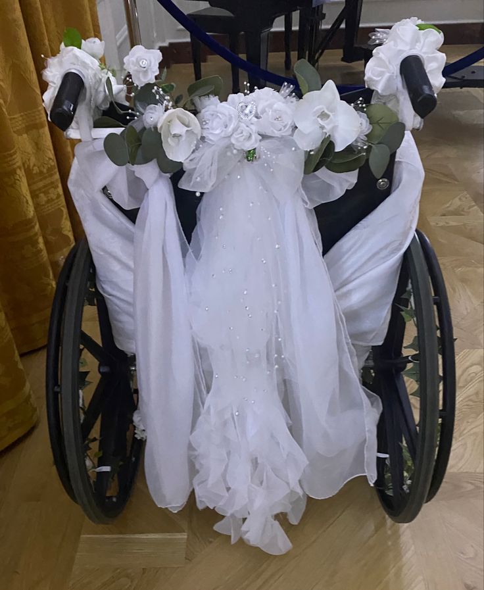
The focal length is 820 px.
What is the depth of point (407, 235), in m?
1.161
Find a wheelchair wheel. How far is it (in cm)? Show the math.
Position in the image: (96, 400)
Endpoints: (82, 242), (108, 520)
Apparent size = sqrt((108 - 82)**2 + (520 - 242)**2) = 279 px
Physical size ~ 46.3 cm
Depth = focal length * physical size / apparent size = 820 * 46.3 / 279 = 136.1 cm
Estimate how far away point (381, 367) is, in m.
1.402
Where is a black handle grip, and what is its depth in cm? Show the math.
Position in the image: (418, 85)
Endpoints: (408, 55), (427, 114)
Apparent size = sqrt((427 - 408)**2 + (114 - 55)**2) = 62 px
Physical size ~ 7.7 cm
Depth = focal length * physical size / apparent size = 820 * 7.7 / 62 = 101.8 cm
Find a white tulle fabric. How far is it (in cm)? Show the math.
Position in the image: (247, 327)
Endpoints: (217, 146), (283, 550)
Apparent size = sqrt((283 - 217)**2 + (550 - 146)**2) = 409 px
Physical size ~ 58.5 cm
Depth = focal length * physical size / apparent size = 820 * 58.5 / 409 = 117.3 cm
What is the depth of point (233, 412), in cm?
120.9
